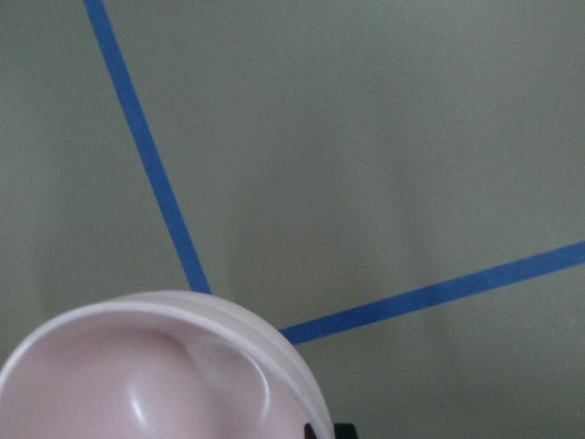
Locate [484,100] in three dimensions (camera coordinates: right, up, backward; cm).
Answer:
(8.8, 5.4, -19.2)

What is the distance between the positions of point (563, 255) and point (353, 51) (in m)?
0.137

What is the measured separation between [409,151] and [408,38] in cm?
5.1

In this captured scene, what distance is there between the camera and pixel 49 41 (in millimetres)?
218

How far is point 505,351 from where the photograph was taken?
0.203 meters

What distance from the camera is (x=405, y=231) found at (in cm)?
20.3

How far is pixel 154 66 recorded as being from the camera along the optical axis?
0.212 metres

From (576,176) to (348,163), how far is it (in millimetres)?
102

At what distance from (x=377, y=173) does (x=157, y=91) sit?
0.117m

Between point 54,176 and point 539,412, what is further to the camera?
point 54,176

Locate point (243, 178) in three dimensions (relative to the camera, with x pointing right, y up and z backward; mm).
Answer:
(-24, 20, -211)

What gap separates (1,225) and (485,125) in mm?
257

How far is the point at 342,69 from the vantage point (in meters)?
0.199

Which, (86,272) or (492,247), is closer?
(492,247)

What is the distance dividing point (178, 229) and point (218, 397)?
85 mm

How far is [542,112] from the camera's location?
18.8cm

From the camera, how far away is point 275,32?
20.2 centimetres

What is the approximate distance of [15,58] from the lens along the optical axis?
0.221 meters

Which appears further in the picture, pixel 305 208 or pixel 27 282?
pixel 27 282

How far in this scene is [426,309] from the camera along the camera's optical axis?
0.207 metres

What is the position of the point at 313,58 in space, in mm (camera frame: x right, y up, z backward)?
(10, 75, -200)
